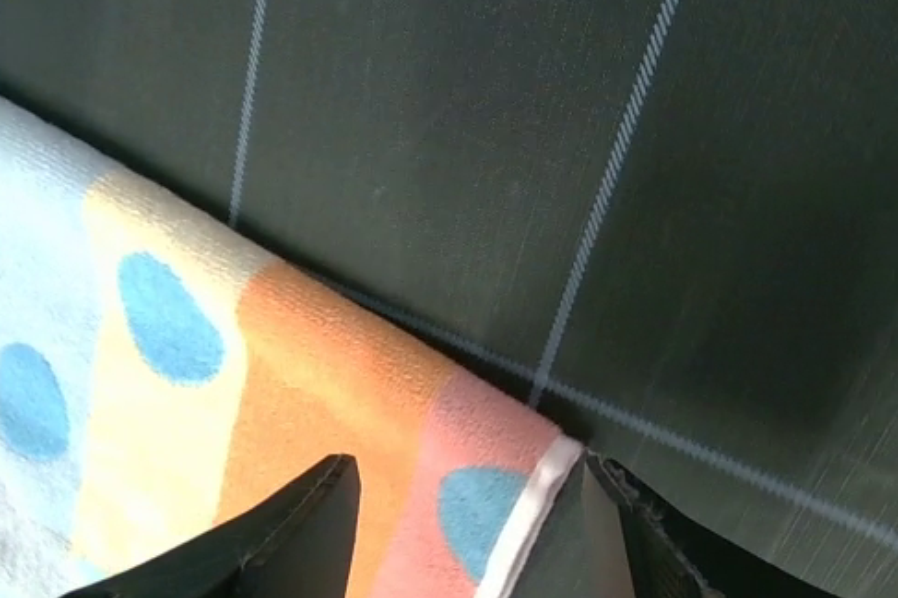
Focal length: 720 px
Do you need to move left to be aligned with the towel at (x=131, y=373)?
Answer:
yes
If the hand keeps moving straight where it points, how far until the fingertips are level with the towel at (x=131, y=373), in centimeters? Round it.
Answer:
8
